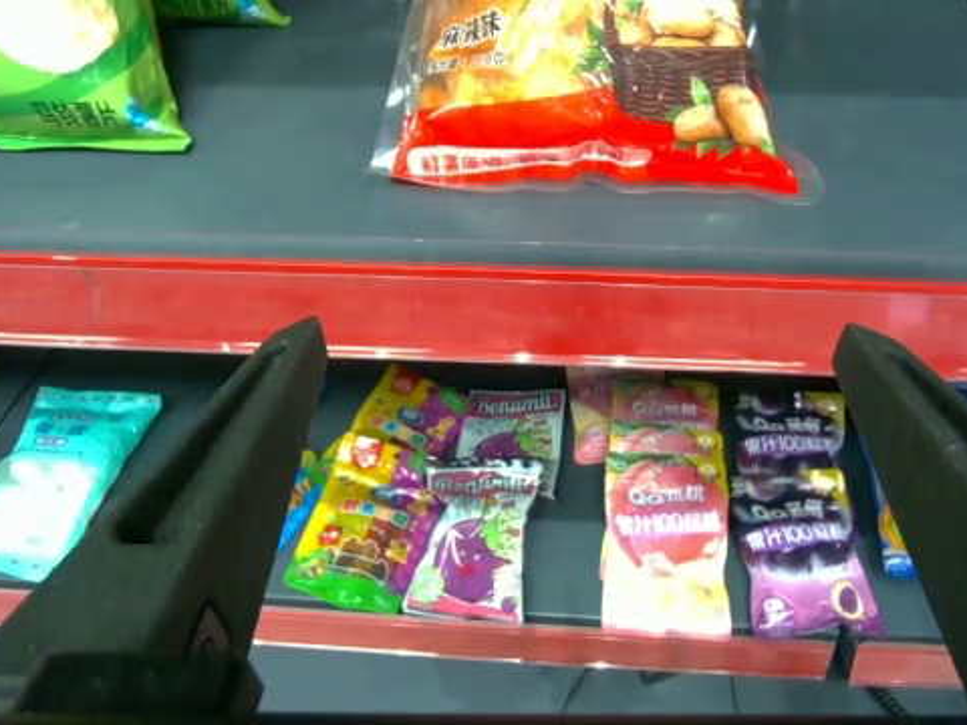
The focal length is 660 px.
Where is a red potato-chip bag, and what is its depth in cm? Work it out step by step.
Pixel: (587, 91)
Edges: (389, 88), (766, 99)
Size in the image = sqrt((766 - 389)^2 + (99 - 88)^2) = 377 px
Real size ≈ 16.6 cm
Distance from the camera = focal length * real size / size in the image = 660 * 16.6 / 377 = 29.1 cm
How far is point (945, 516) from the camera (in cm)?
9.3
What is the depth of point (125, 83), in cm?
30.8
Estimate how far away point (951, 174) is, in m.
0.301
